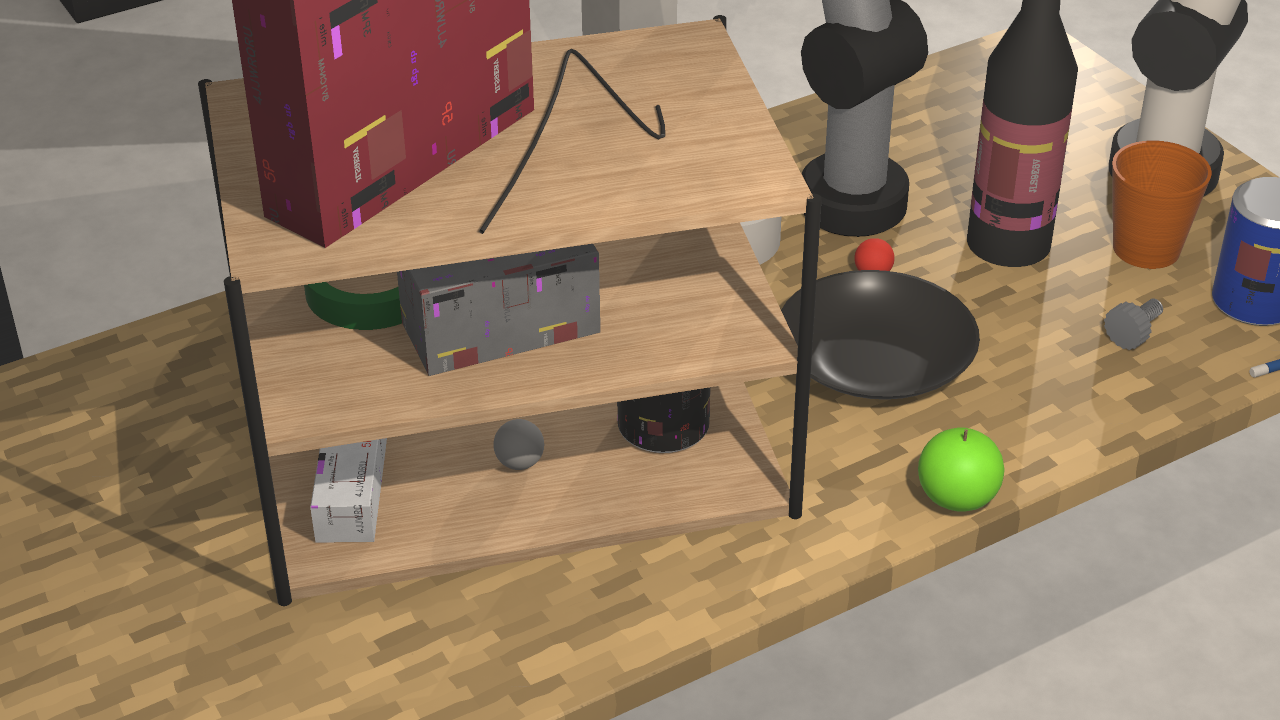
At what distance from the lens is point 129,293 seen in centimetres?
284.2

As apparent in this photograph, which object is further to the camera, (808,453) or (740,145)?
(808,453)

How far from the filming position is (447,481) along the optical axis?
1604mm

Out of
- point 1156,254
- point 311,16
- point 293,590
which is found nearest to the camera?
point 311,16

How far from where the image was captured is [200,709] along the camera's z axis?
144.1 centimetres

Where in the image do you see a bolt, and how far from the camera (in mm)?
[1131, 323], 1723 mm

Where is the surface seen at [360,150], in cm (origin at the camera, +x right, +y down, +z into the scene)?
(-18.3, -13.7, 134.6)

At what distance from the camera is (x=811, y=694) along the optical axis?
7.460 ft

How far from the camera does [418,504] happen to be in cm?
158.4

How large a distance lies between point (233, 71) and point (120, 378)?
165.5cm

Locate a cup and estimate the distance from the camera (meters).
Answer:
(1155, 200), 1.772 meters

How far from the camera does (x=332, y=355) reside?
1.50 m

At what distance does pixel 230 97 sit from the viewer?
150.2 centimetres

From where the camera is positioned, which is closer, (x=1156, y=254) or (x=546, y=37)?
(x=1156, y=254)

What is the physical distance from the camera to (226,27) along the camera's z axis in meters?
3.40

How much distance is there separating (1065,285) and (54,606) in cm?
89.7

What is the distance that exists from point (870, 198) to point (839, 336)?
16.8 centimetres

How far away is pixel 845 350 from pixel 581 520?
306 mm

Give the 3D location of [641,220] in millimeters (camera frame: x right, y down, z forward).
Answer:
(1, -94, 1380)
